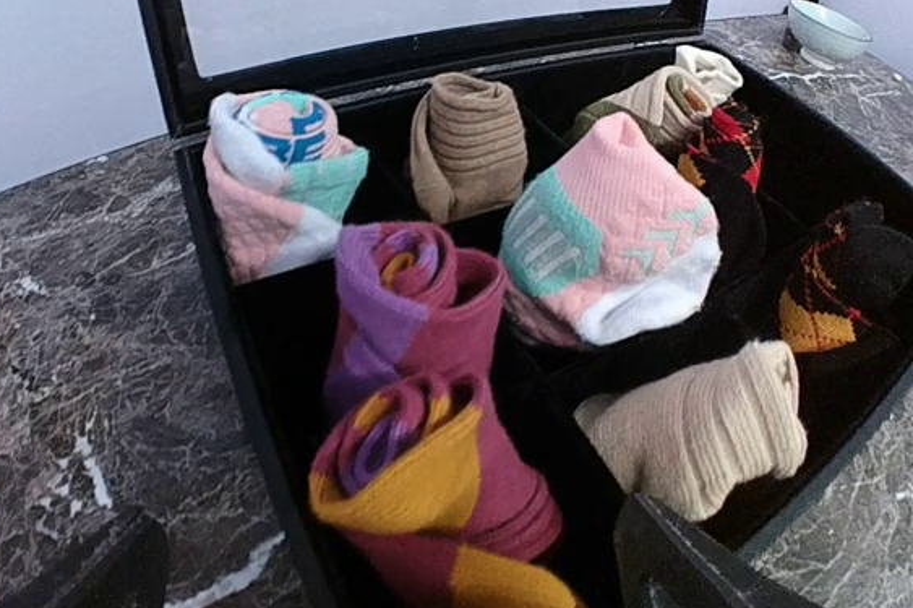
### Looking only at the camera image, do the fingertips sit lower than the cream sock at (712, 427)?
Yes

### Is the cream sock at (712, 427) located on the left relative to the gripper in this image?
No

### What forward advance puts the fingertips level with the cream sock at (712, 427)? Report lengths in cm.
~3.4 centimetres

